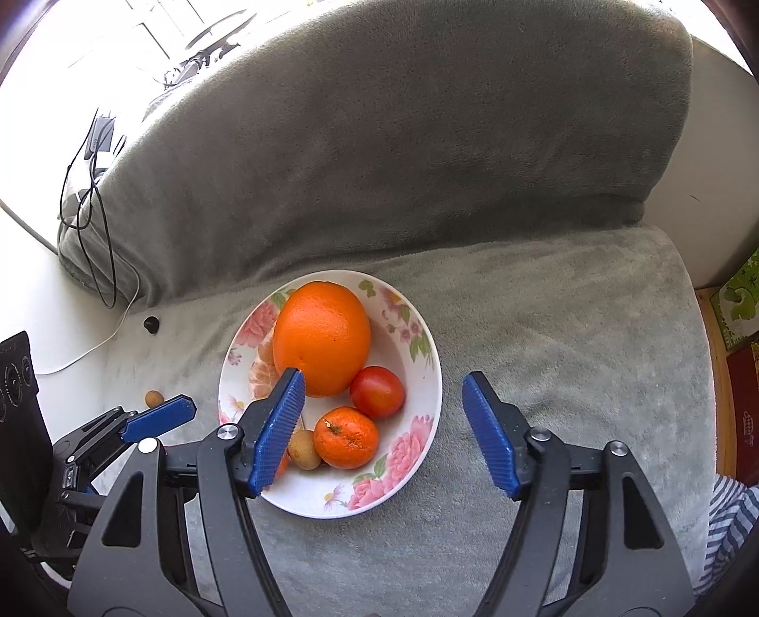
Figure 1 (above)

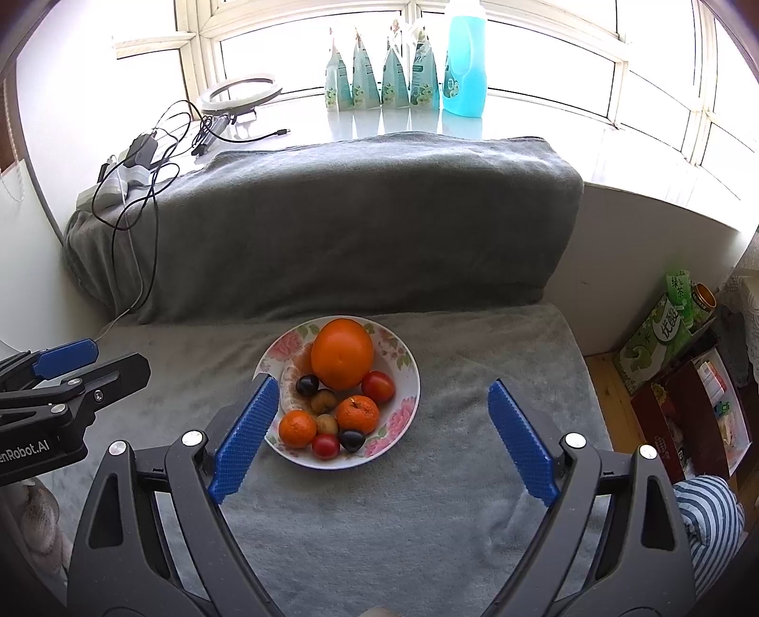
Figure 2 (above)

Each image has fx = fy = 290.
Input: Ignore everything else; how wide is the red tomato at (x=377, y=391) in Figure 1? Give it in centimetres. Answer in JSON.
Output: {"estimate_cm": 3.4}
